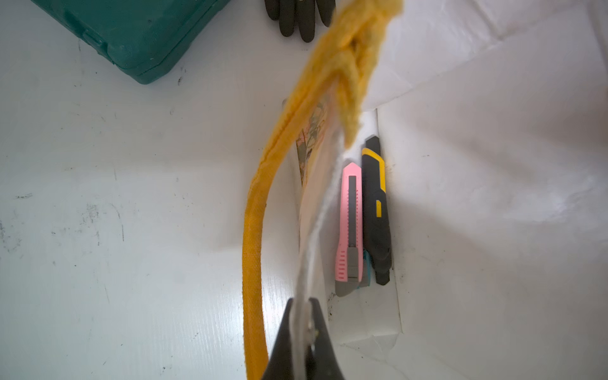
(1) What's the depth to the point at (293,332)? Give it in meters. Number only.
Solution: 0.072
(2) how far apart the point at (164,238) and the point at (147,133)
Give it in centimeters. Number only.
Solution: 10.9
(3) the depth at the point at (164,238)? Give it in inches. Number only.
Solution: 9.2
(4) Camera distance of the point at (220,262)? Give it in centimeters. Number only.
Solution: 24.8
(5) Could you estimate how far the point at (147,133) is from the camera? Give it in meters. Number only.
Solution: 0.232
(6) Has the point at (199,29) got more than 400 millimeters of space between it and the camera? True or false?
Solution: false
